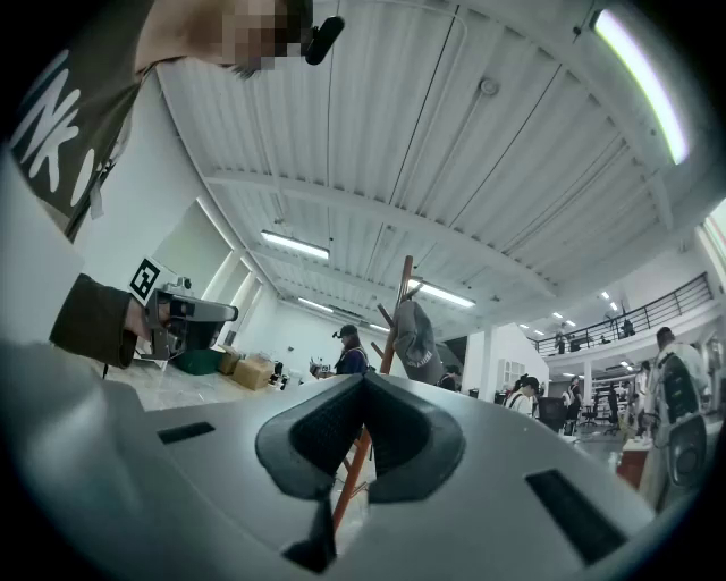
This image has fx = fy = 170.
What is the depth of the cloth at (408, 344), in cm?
52.2
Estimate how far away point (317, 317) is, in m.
5.007
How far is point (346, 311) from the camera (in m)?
5.065
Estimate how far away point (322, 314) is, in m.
5.065
